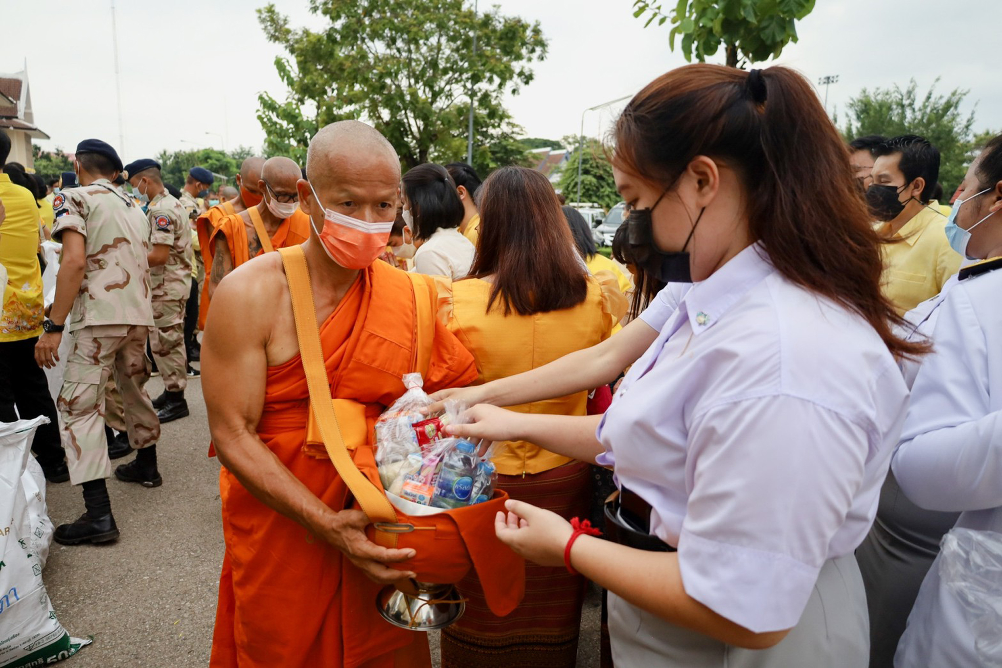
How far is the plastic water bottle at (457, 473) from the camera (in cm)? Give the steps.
Endpoints: (463, 439), (448, 509)
Actual span ≈ 19.4 cm
Span in pixels = √((463 − 448)² + (509 − 439)²) = 72 px
Focal length ≈ 630 px
Distance from the camera = focal length × actual span ÷ span in pixels = 630 × 19.4 ÷ 72 = 169.8 cm
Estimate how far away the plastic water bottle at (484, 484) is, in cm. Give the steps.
Endpoints: (488, 459), (478, 503)
Actual span ≈ 12.7 cm
Span in pixels = √((488 − 478)² + (503 − 459)²) = 45 px
Distance from the camera = focal length × actual span ÷ span in pixels = 630 × 12.7 ÷ 45 = 177.8 cm
